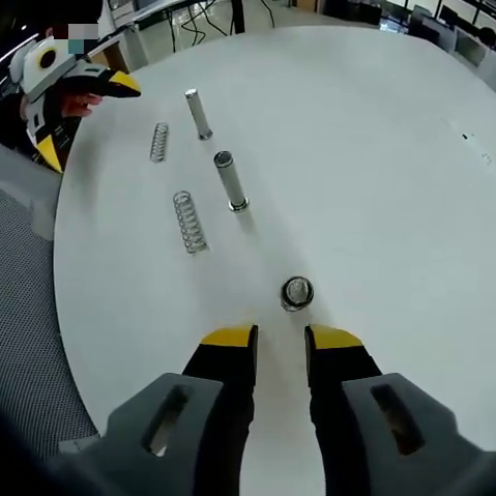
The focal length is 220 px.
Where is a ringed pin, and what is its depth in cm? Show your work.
Position in the image: (295, 293)
Opposite edges: (297, 276), (297, 310)
Size in pixels = 310 - 276 = 34 px
Actual size ≈ 2.3 cm
Distance = focal length * actual size / size in pixels = 220 * 2.3 / 34 = 14.9 cm
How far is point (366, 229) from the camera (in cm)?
16.7
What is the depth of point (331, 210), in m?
0.175
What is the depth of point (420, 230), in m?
0.166
